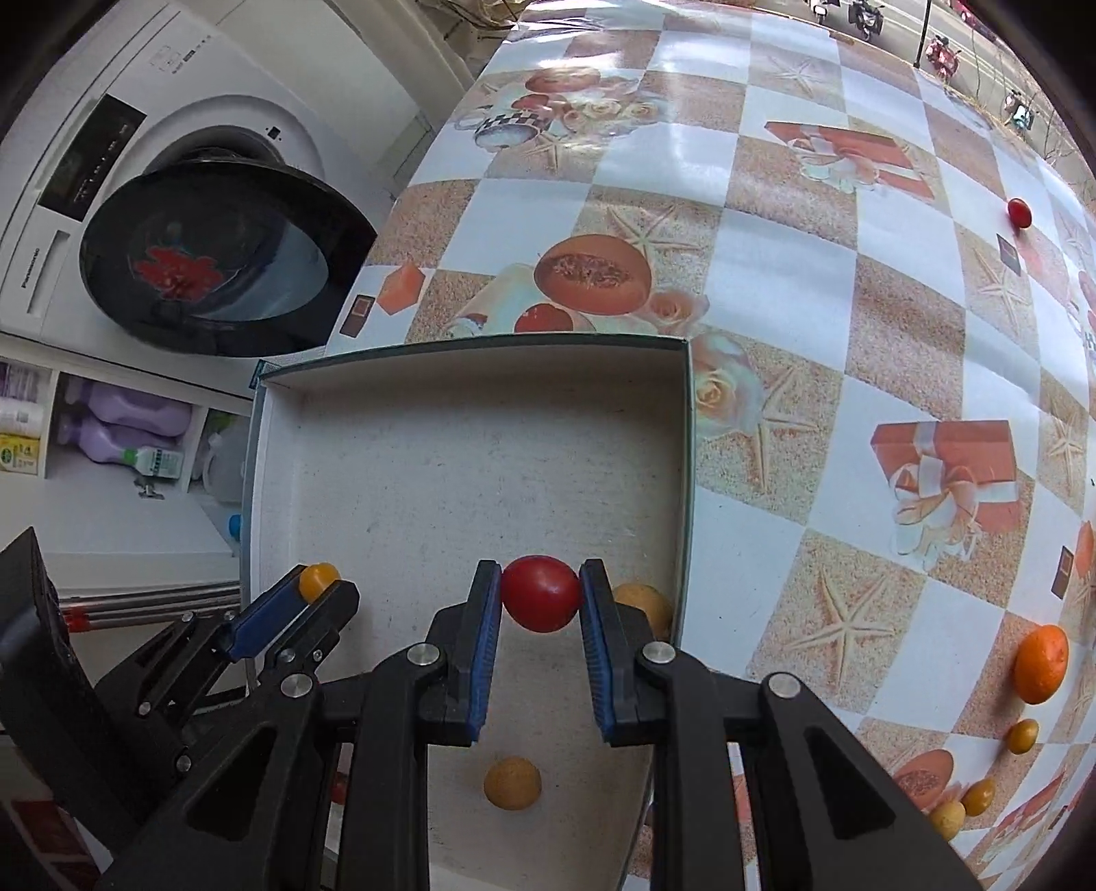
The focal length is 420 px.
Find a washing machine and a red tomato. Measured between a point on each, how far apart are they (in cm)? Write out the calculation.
Washing machine: at (230, 233), depth ≈ 32.9 cm
Red tomato: at (542, 592), depth ≈ 11.0 cm
Difference across the image ≈ 46.3 cm
Depth difference = 32.9 - 11.0 = 21.9 cm
Distance = sqrt(difference across the image^2 + depth difference^2) = sqrt(46.3^2 + 21.9^2) = 51.2 cm
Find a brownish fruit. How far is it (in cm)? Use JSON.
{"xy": [512, 784], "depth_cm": 13.5}
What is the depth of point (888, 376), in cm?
12.6
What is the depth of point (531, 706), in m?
0.16
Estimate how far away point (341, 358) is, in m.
0.17
